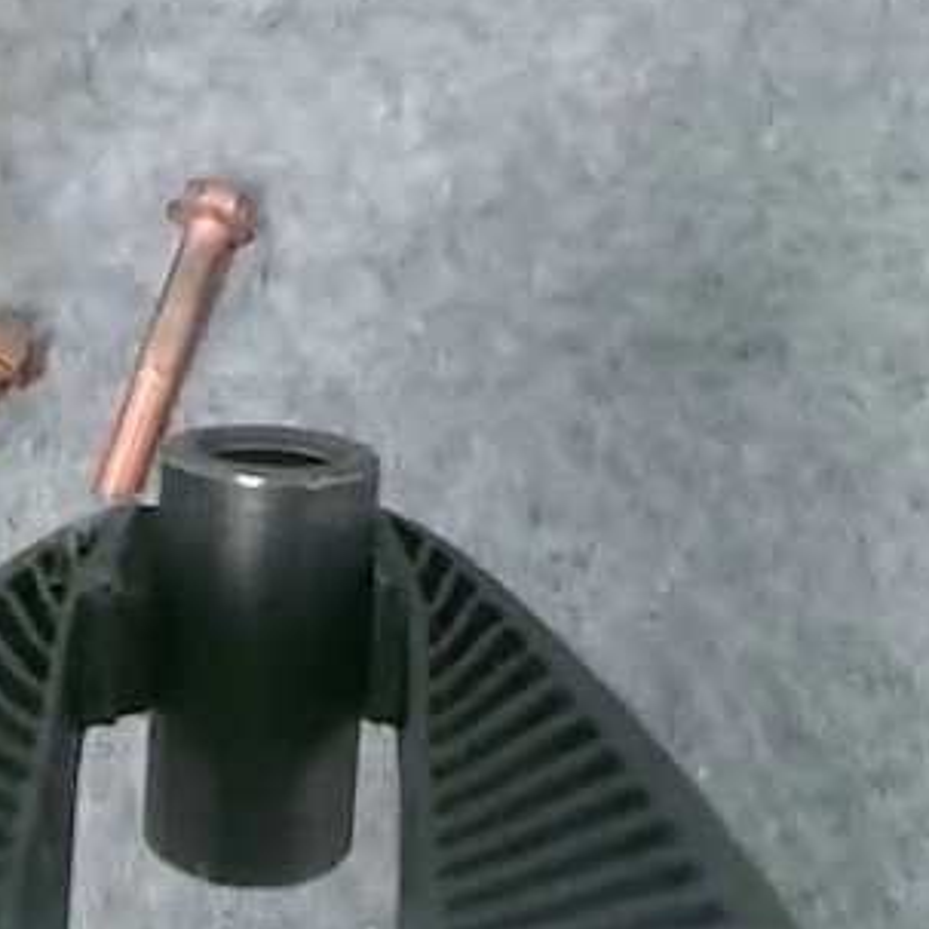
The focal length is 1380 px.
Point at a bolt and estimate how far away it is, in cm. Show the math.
Position in the image: (216, 216)
Edges: (95, 485), (226, 187)
Size in the image = sqrt((226 - 95)**2 + (485 - 187)**2) = 326 px
True size ~ 7.2 cm
Distance = focal length * true size / size in the image = 1380 * 7.2 / 326 = 30.5 cm
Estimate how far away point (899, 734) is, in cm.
26.7
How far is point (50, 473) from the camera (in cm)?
30.7
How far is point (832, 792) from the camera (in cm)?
26.5
